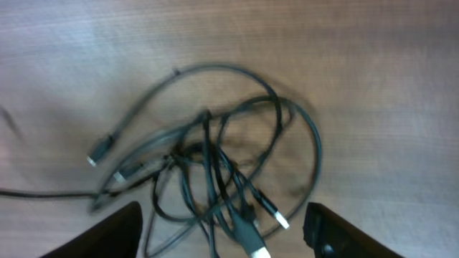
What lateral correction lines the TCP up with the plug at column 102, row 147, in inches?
left 4.8 inches
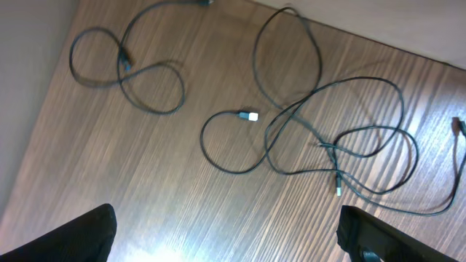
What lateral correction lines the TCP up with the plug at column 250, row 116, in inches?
right 1.2 inches
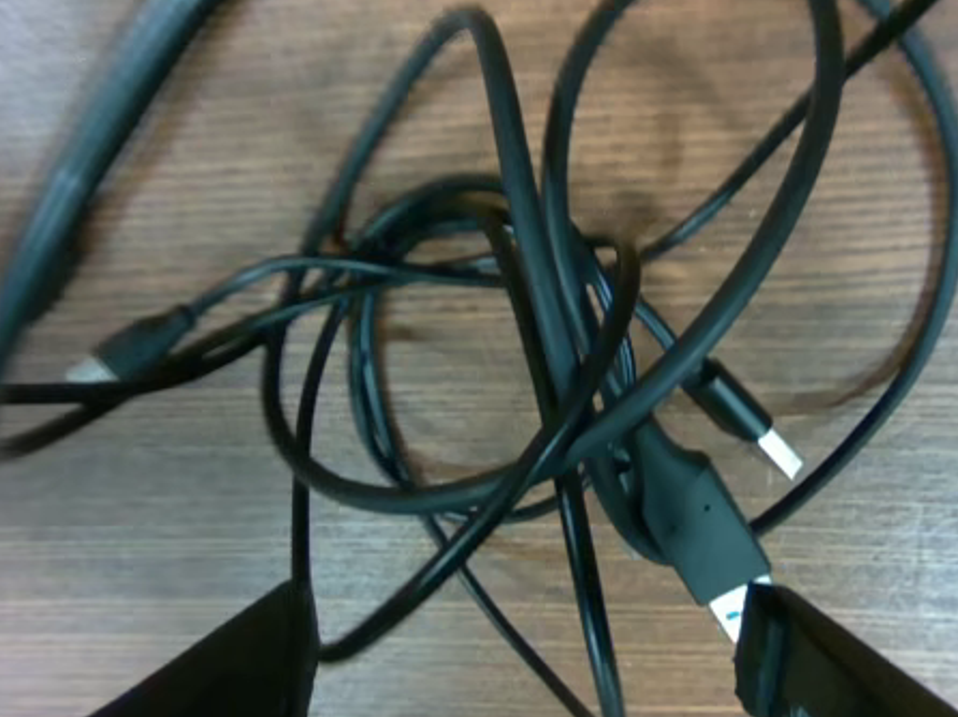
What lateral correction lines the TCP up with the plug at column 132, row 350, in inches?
left 3.9 inches
